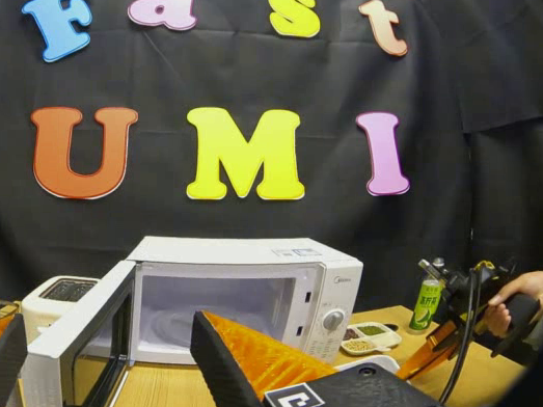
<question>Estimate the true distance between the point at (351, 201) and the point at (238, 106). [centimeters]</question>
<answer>Approximately 45.5cm</answer>
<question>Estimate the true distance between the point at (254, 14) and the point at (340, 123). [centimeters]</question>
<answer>Approximately 47.5cm</answer>
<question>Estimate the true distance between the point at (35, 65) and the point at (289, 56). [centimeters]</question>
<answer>Approximately 78.8cm</answer>
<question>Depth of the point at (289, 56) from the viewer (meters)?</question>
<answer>Approximately 0.962m</answer>
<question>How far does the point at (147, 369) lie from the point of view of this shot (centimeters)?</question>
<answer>Approximately 49.4cm</answer>
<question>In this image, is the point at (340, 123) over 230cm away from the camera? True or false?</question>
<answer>False</answer>
